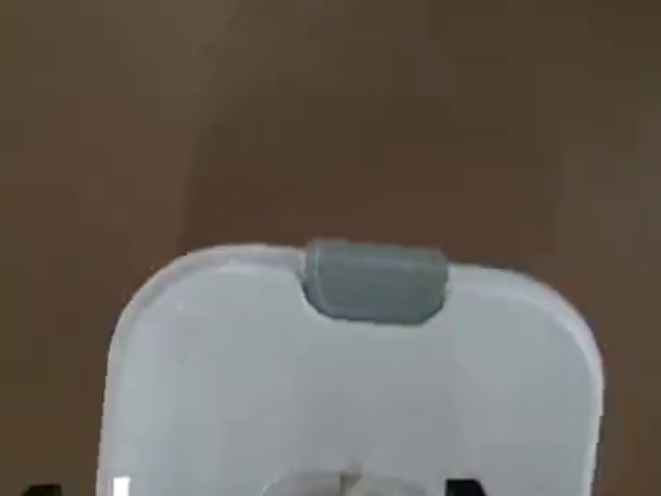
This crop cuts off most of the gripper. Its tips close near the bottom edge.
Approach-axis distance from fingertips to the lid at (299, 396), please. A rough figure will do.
0.14 m in the pointing direction.
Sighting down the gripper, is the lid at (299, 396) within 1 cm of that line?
No.
